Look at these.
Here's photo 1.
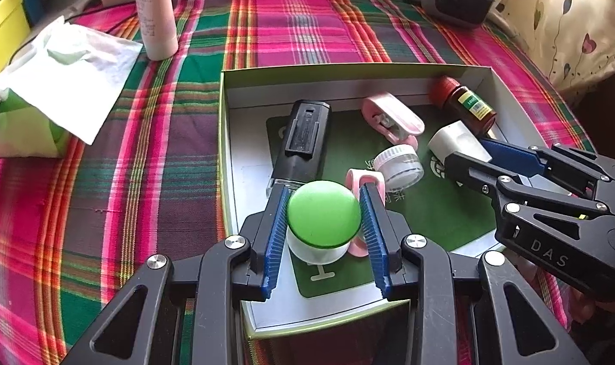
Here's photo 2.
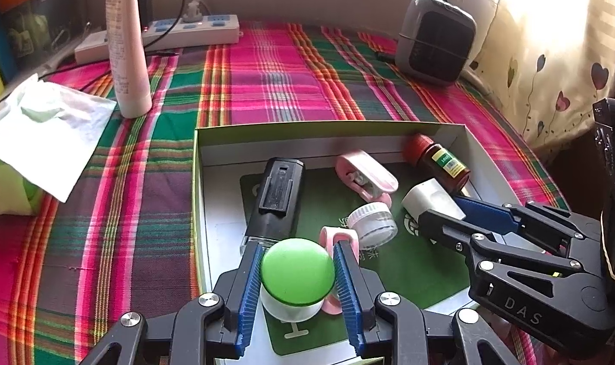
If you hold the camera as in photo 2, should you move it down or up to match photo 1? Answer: Down.
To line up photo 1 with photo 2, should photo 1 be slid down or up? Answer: Down.
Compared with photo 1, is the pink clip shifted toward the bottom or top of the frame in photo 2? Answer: Bottom.
